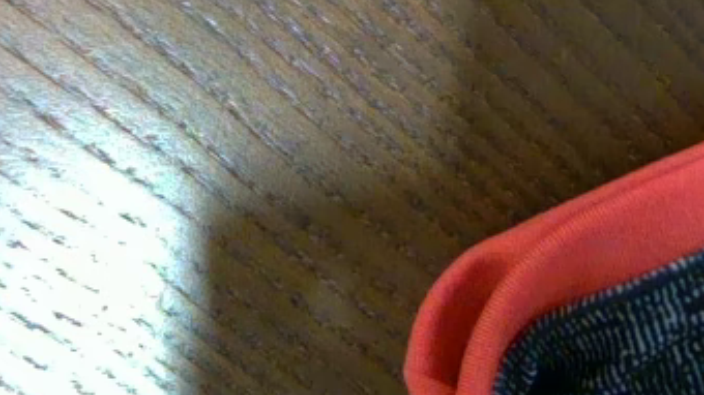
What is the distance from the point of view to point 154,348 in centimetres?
9.3

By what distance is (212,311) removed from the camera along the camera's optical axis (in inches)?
3.63

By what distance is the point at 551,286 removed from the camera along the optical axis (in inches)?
3.22

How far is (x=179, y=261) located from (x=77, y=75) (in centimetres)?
2.6

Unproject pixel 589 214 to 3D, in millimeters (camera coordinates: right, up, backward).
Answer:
(30, -2, -81)

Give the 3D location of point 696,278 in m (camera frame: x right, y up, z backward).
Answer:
(0.045, -0.011, -0.083)

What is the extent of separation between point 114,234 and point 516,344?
5.3cm

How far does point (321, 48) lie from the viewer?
8.6 cm

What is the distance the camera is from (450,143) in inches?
3.47

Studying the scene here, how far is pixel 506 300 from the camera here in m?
0.080

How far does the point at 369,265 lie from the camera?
92 millimetres

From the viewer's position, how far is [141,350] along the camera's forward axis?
3.66 inches

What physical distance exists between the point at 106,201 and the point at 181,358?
0.075ft

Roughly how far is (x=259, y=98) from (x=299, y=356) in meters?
0.035

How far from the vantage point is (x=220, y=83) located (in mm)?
87

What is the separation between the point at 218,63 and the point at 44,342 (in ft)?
0.140

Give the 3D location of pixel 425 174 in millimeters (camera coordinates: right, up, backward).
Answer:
(10, 3, -89)
